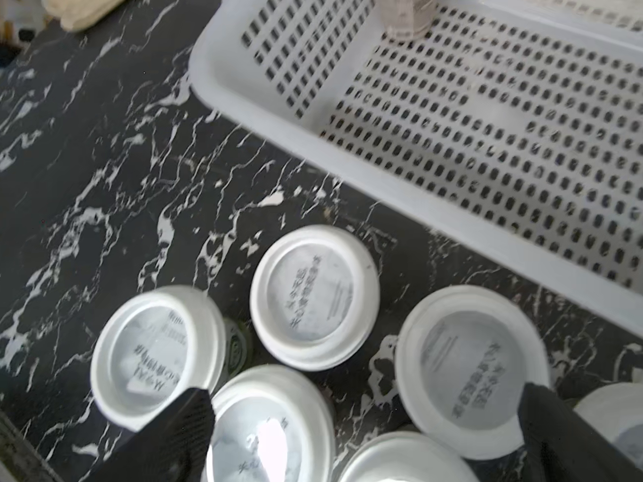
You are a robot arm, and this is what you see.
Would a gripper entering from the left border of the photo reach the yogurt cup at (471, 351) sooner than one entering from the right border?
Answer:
No
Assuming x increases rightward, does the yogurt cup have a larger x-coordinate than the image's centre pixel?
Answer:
Yes
